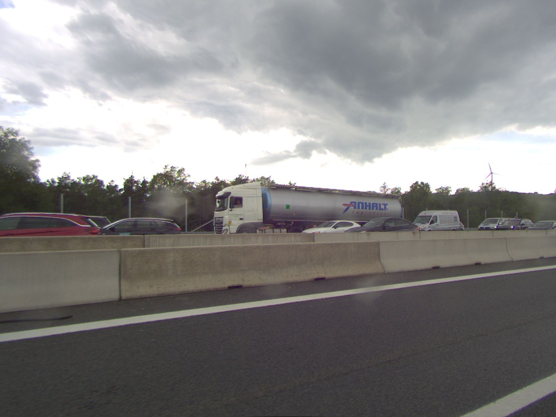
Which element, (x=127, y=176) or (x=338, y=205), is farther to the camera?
(x=127, y=176)

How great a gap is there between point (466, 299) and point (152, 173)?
72.9 metres

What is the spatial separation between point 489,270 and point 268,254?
6160 millimetres

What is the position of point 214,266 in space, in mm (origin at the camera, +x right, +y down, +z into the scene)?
(-1226, 1077, 6658)

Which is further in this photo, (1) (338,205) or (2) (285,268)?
(1) (338,205)

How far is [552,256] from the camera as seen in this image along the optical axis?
12.2 meters

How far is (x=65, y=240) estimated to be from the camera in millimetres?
9178

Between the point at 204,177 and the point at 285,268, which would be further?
the point at 204,177

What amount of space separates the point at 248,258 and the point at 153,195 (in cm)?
6326

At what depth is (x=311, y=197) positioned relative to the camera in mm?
24799

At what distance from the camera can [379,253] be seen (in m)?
8.73

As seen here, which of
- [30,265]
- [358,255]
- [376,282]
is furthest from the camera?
[358,255]

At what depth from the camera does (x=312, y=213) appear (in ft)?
81.7

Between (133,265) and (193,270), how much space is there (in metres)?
1.03

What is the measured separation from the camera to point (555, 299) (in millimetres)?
5890

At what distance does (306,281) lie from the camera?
7.37 m

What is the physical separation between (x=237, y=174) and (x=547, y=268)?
65.7 m

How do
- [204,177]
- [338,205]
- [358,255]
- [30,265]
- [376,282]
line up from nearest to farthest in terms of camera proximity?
[30,265] < [376,282] < [358,255] < [338,205] < [204,177]

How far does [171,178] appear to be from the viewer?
224 ft

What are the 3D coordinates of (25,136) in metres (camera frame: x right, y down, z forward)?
(-36.88, -10.08, 51.32)

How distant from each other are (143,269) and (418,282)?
5.58m

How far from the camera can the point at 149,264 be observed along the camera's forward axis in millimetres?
6049

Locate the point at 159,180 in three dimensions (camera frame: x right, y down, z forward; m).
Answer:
(-23.93, -5.37, 70.24)
